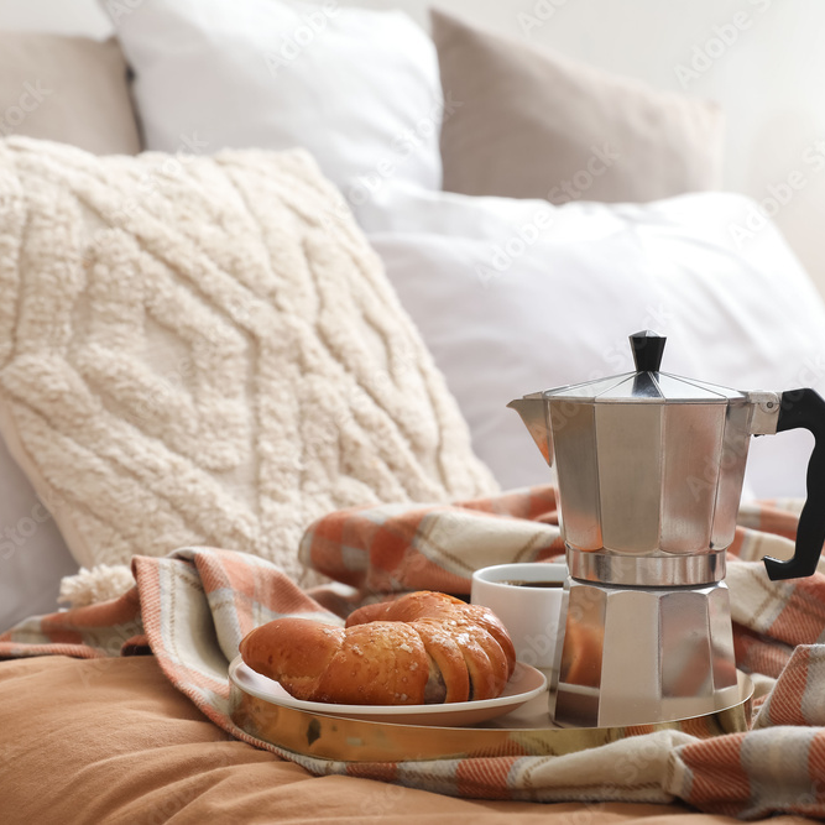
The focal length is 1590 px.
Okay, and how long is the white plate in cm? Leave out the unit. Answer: 16.3
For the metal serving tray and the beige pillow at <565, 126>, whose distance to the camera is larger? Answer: beige pillow
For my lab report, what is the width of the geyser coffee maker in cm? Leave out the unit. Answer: 18.9
